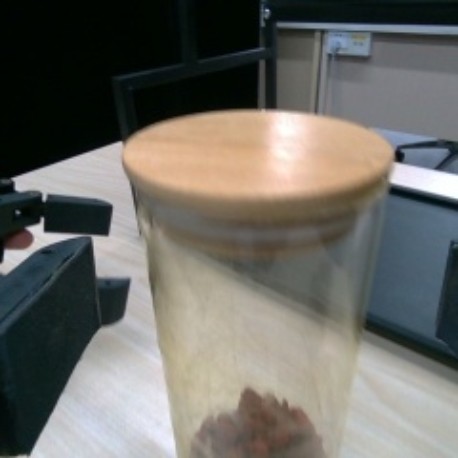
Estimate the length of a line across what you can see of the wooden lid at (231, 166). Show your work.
Real span ≈ 5.9 cm
Opposite edges: (124, 166), (390, 166)
Apparent span = 390 - 124 = 266 px
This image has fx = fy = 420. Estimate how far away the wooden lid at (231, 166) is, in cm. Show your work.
Distance = focal length · real span / apparent span = 420 · 5.9 / 266 = 9.3 cm
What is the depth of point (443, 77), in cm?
148.6
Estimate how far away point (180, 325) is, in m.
0.11
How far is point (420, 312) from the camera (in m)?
0.27
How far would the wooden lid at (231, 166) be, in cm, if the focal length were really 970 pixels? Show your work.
Distance = focal length · real span / apparent span = 970 · 5.9 / 266 = 21.5 cm
